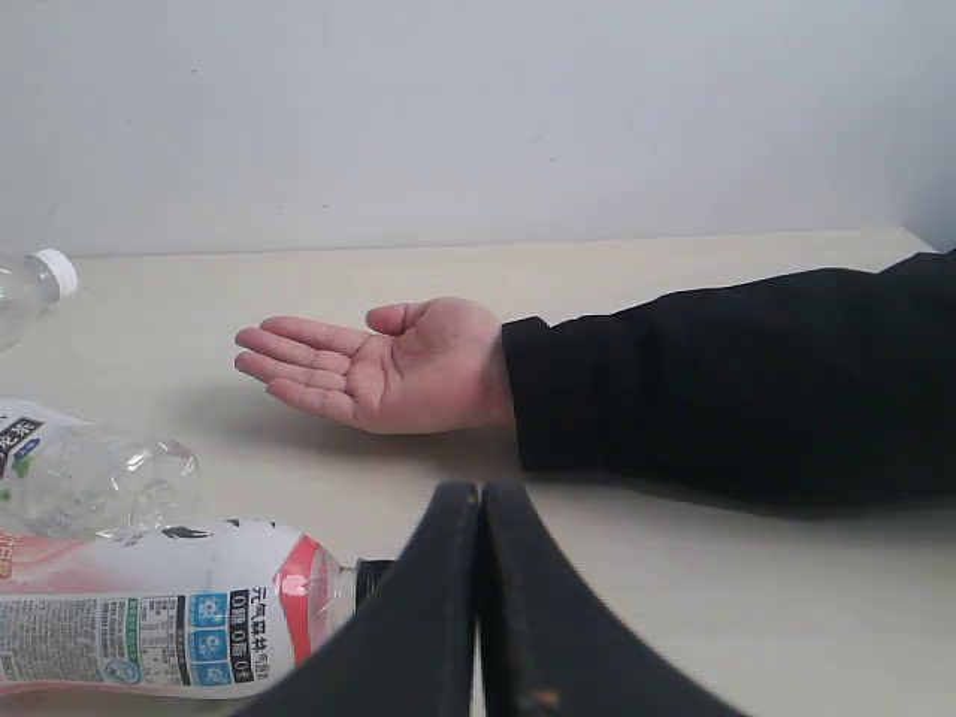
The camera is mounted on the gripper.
What left-right shift would put the TCP in line with the pink-red bottle at 150,613 (cm)? Number only. Use signs: + is right.

-10.9

Along the viewing direction, how far away is the pink-red bottle at 150,613 (cm)? Number only.

24.8

